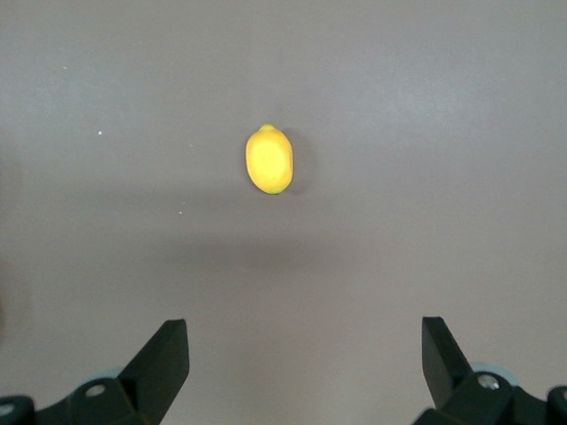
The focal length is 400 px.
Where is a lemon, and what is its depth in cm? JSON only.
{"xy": [268, 145], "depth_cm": 50.9}
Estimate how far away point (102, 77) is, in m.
0.554
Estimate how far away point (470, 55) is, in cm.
53.5
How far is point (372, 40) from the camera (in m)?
0.537
